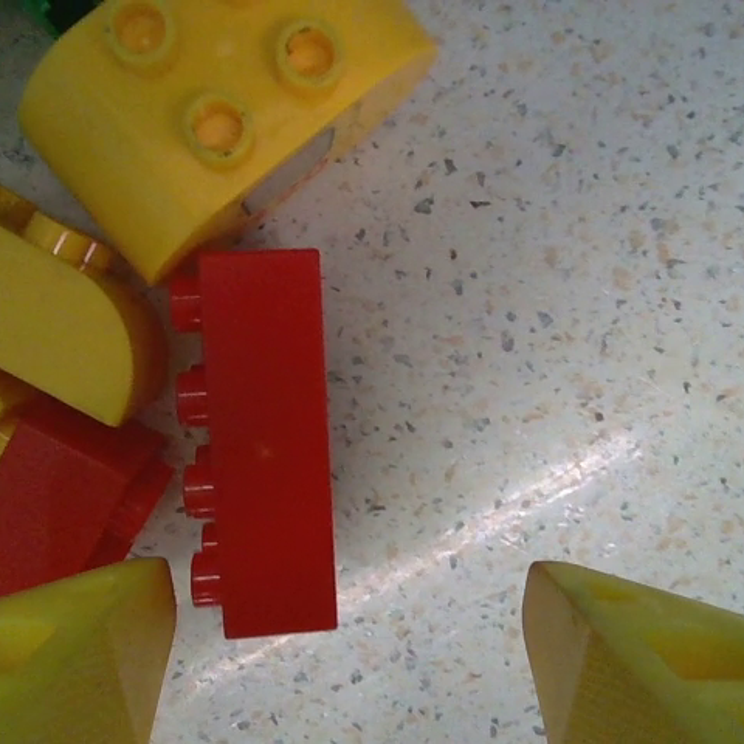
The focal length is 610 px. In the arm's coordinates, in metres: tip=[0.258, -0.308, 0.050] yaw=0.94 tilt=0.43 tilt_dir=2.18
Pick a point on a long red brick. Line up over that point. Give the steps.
Long red brick: at (259, 442)
Going straight down, the gripper lands at: (341, 574)
Offset right in the image ≈ -0.014 m
Offset up in the image ≈ 0.022 m
Image right, in the arm's axes = (cos(yaw), sin(yaw)) = (cos(0.94), sin(0.94)) = (0.590, 0.808)
Image up, in the arm's axes = (-sin(yaw), cos(yaw)) = (-0.808, 0.590)
Move = offset right × image right + offset up × image up = -0.014 × (0.590, 0.808) + 0.022 × (-0.808, 0.590) = (-0.026, 0.002) m
Target = tip + move = (0.258, -0.308) + (-0.026, 0.002) = (0.232, -0.306) m
Length of the move = √((-0.026)² + 0.002²) = 0.026 m
Lined up to begin with (within 0.02 m)? 0.026 ≥ 0.02, so no
